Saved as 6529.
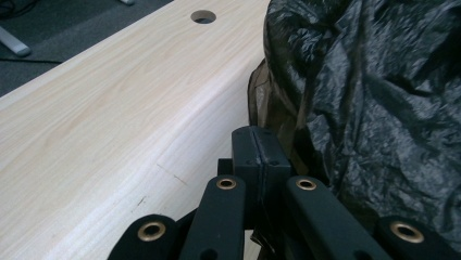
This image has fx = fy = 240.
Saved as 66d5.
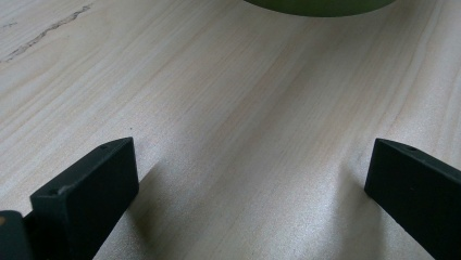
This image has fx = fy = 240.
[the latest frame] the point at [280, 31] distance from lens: 14.0 centimetres
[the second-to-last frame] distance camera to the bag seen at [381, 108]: 11.9 centimetres
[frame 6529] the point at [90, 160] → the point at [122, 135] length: 4.7 centimetres
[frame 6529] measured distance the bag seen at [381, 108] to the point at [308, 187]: 7.6 centimetres
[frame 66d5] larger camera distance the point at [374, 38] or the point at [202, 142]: the point at [374, 38]
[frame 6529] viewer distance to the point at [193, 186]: 27.0 centimetres
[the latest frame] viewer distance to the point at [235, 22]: 14.3 centimetres
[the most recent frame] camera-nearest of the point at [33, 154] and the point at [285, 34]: the point at [33, 154]
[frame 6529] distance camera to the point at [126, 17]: 158.3 centimetres
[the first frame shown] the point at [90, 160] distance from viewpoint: 27.9 centimetres
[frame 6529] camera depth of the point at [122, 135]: 30.2 centimetres
